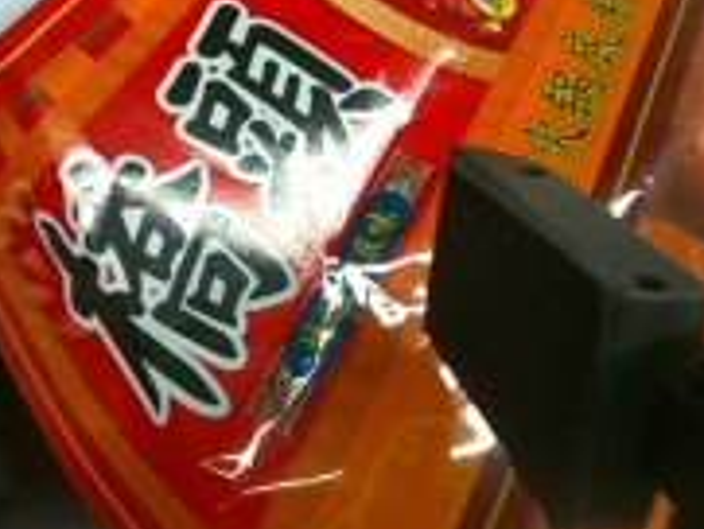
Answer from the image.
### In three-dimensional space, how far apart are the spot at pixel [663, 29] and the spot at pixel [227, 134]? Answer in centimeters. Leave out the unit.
8.7

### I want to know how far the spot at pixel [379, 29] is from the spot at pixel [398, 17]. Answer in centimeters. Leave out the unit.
0.5

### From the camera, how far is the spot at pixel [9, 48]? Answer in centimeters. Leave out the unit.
10.7

